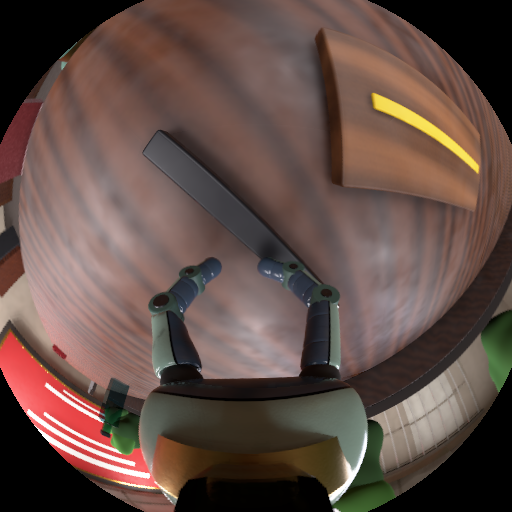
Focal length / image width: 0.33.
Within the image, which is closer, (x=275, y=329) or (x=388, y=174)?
(x=388, y=174)

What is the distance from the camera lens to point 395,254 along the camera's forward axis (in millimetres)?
106

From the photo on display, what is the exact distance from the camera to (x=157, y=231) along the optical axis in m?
0.091

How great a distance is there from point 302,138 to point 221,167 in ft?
0.145

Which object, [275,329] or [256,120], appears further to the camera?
[275,329]

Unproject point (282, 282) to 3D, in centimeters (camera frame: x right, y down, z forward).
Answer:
(1.3, 1.3, 8.1)

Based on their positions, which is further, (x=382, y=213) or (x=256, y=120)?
(x=382, y=213)

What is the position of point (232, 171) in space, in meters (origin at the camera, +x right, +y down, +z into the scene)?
(-0.012, -0.043, 0.077)

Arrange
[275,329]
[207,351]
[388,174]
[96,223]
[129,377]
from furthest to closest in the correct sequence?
[129,377], [207,351], [275,329], [96,223], [388,174]

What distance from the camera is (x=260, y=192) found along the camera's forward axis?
83mm

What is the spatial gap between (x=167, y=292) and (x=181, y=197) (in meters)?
0.051

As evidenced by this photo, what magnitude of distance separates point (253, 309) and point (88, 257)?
157mm

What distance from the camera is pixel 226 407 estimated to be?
21 mm

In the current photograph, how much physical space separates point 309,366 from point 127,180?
125 mm

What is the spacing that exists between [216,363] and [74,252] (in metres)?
0.207

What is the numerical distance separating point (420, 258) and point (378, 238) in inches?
3.06

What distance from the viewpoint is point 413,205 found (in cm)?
8.5

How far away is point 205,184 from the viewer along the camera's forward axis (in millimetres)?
71

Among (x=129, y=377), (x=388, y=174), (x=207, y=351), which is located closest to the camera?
(x=388, y=174)

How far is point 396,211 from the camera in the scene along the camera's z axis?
3.46 inches

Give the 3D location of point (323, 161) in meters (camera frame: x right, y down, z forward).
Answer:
(0.036, -0.050, 0.075)

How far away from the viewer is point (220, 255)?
10.2 cm

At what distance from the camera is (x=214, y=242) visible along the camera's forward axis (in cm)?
9.7
